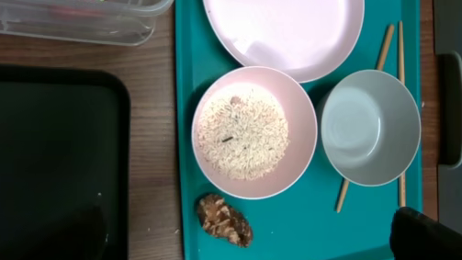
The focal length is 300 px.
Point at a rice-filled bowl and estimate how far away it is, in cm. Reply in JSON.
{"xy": [253, 122], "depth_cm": 29.8}
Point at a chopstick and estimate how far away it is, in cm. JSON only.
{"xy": [390, 28], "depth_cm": 37.5}
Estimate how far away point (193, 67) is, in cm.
29.4
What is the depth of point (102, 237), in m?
0.094
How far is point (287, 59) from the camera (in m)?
0.323
